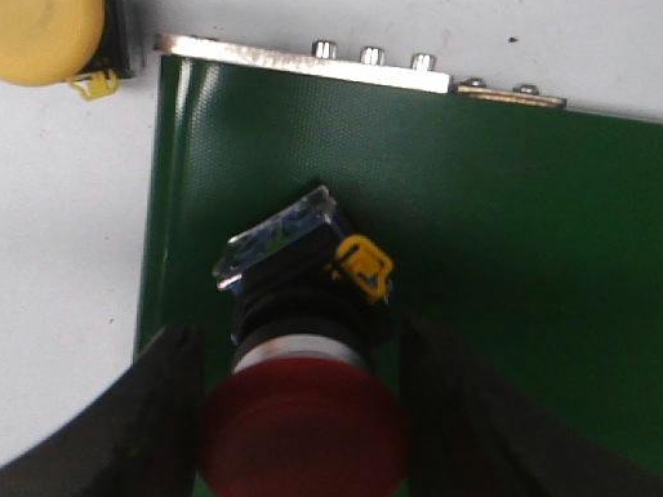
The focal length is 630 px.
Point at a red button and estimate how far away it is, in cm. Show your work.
Location: (305, 433)
Edges: (201, 445), (406, 445)
Apparent size = 406 - 201 = 205 px
Physical size ≈ 3.7 cm
Depth = focal length × physical size / apparent size = 630 × 3.7 / 205 = 11.4 cm
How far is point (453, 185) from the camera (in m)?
0.179
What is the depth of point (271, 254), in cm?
15.3
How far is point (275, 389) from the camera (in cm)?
10.9
